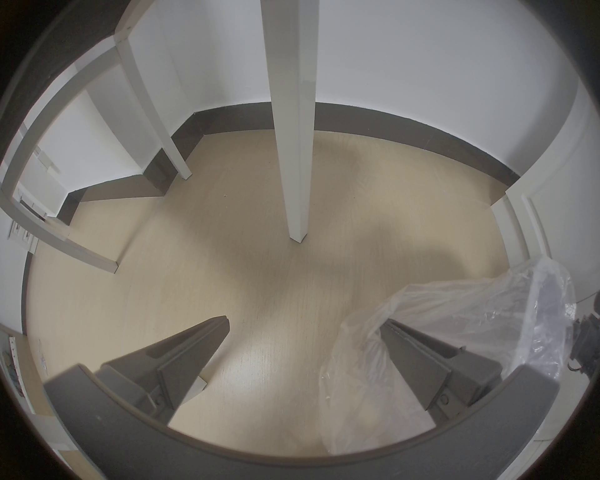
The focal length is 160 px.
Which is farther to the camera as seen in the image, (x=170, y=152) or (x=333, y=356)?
(x=170, y=152)

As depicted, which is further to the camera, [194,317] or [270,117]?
[270,117]

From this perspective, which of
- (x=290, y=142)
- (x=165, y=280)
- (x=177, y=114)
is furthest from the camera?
(x=177, y=114)

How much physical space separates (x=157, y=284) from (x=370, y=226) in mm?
471

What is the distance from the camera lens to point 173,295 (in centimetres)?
26.2

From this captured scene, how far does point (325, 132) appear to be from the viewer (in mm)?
457

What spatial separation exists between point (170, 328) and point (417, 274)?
19.81 inches

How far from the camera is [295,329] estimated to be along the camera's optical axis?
24.5cm

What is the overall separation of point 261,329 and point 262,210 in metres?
0.233

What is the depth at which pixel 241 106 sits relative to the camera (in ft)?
1.264

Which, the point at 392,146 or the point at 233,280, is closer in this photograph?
the point at 233,280

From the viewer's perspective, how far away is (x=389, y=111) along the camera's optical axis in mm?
365

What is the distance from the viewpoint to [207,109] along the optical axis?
0.385 metres

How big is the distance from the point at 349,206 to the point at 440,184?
337 millimetres

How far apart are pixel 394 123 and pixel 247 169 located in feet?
1.544

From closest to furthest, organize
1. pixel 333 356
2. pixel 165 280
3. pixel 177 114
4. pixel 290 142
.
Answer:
1. pixel 290 142
2. pixel 333 356
3. pixel 165 280
4. pixel 177 114

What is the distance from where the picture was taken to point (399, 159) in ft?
1.357

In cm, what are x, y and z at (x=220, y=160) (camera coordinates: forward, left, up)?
(40.8, 23.0, 23.3)

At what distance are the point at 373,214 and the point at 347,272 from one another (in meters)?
0.144

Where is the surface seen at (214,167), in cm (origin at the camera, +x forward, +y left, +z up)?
(39.5, 23.9, 20.3)

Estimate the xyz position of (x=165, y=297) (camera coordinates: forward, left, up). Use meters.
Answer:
(0.258, 0.275, -0.116)

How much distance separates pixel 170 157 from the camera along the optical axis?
0.305 meters

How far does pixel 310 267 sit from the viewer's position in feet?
0.945
